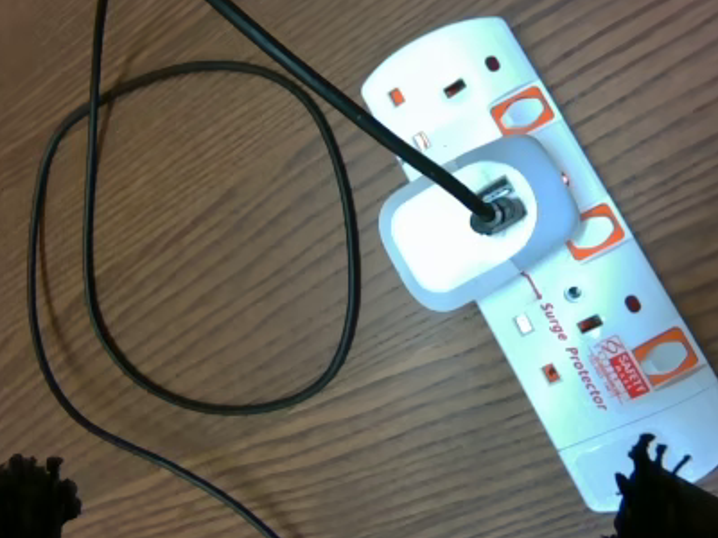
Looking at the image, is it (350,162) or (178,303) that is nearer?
(350,162)

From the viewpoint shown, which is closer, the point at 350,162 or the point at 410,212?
the point at 410,212

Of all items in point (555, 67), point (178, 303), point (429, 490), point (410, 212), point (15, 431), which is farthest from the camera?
point (15, 431)

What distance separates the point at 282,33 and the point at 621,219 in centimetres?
18.4

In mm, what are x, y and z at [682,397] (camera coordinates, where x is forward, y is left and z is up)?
(219, -121, -48)

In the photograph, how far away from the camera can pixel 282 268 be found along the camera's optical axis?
11.87 inches

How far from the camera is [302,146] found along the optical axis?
294 millimetres

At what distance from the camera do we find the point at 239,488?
12.50 inches

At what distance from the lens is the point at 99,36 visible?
32.3 centimetres

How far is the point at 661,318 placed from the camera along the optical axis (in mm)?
223

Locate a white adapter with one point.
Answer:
[465, 228]

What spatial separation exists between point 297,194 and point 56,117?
16.9 cm

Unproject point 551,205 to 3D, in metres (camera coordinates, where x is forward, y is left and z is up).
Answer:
(0.201, -0.066, 0.022)

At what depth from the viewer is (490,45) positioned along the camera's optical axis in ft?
0.777

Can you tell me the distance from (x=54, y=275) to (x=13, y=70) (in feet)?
0.428

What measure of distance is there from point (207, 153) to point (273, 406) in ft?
0.459

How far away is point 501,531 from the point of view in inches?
10.64

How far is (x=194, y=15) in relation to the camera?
0.311 metres
